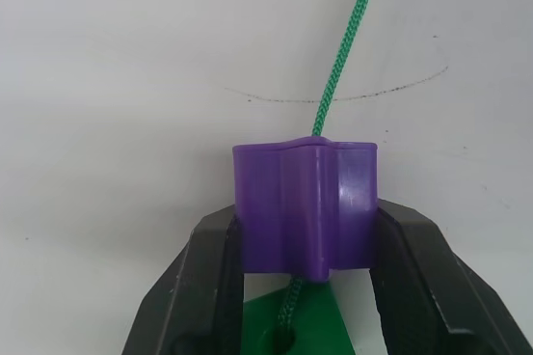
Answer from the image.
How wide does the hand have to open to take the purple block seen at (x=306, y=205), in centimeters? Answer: 3.2
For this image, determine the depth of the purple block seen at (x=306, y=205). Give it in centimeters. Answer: 8.1
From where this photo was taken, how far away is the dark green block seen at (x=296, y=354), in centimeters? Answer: 8.7
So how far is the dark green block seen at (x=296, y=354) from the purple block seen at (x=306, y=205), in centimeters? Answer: 3.5
